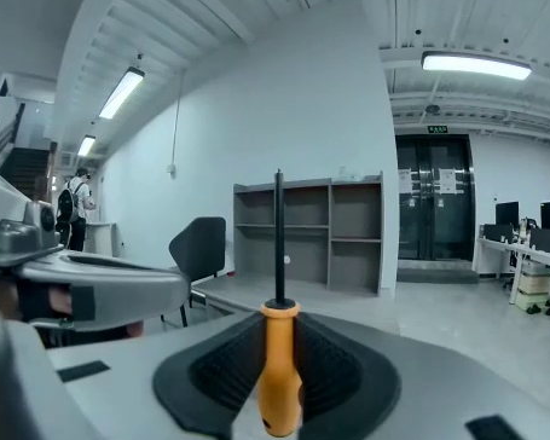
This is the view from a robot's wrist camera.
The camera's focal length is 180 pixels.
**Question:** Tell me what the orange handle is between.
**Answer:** The two black gripper fingers

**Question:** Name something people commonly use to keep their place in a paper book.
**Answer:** A bookmark

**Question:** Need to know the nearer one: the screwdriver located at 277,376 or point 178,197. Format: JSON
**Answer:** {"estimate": "screwdriver located at 277,376"}

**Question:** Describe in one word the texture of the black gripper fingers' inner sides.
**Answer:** Ridged

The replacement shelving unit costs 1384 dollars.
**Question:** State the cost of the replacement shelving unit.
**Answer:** The replacement shelving unit costs 1384 dollars.

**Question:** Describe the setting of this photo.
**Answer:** It is an indoor office or workspace with white walls and ceiling lights.

